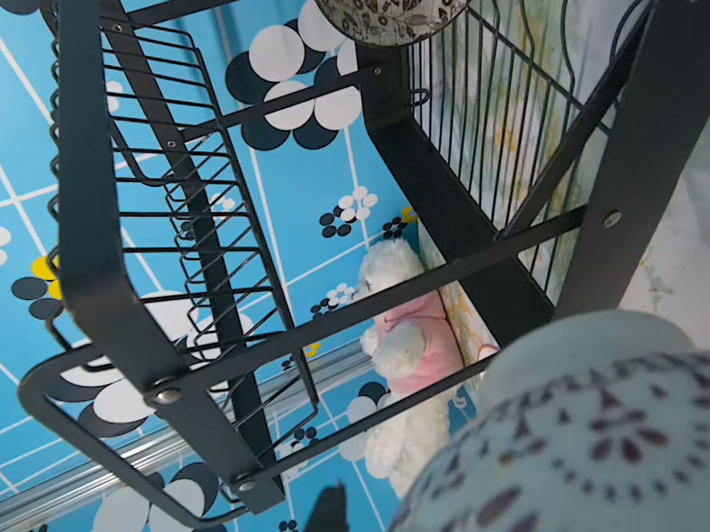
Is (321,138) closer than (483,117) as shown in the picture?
No

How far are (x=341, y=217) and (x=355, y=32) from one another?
38.8 centimetres

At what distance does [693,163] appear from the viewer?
0.23 meters

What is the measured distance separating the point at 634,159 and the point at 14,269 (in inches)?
23.58

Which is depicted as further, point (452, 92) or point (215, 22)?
point (215, 22)

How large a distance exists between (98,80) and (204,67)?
0.27 m

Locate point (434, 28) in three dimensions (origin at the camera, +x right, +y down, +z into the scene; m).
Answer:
(0.053, -0.145, 0.323)

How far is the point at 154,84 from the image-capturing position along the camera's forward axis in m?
0.37

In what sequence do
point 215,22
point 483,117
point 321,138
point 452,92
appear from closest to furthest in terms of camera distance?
point 483,117 → point 452,92 → point 215,22 → point 321,138

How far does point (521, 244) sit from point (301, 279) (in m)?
0.55

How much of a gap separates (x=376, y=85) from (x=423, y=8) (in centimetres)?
13.9

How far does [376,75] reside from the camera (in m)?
0.46

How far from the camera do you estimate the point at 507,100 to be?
13.96 inches

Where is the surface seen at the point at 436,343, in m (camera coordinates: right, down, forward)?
(0.105, 0.087, 0.647)

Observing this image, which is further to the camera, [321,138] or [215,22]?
[321,138]

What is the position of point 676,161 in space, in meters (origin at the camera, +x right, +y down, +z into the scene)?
(0.130, -0.040, 0.201)

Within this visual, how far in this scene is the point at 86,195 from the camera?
162 mm

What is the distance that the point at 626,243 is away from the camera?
0.770 feet

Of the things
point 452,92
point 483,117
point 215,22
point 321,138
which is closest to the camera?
point 483,117

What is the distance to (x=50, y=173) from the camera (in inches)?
19.86

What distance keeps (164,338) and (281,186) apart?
468mm

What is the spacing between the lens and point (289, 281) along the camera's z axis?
0.74m

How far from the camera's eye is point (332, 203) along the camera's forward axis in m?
0.67
